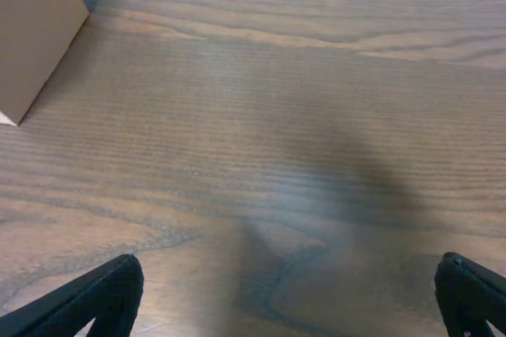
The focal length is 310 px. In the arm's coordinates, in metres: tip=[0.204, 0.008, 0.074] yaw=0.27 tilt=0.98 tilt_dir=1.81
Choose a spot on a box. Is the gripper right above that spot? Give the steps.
Box: at (33, 24)
Where the gripper would land: (276, 311)
Offset right in the picture ≈ -0.188 m
Offset up in the picture ≈ 0.186 m
Picture right, in the arm's axes = (cos(yaw), sin(yaw)) = (cos(0.27), sin(0.27)) = (0.964, 0.267)
Picture up, in the arm's axes = (-sin(yaw), cos(yaw)) = (-0.267, 0.964)
Move = offset right × picture right + offset up × picture up = -0.188 × (0.964, 0.267) + 0.186 × (-0.267, 0.964) = (-0.231, 0.129) m
New position = tip + move = (0.204, 0.008) + (-0.231, 0.129) = (-0.027, 0.137) m
Length of the move = √((-0.231)² + 0.129²) = 0.265 m
Lined up (within 0.02 m)? 0.265 ≥ 0.02, so no
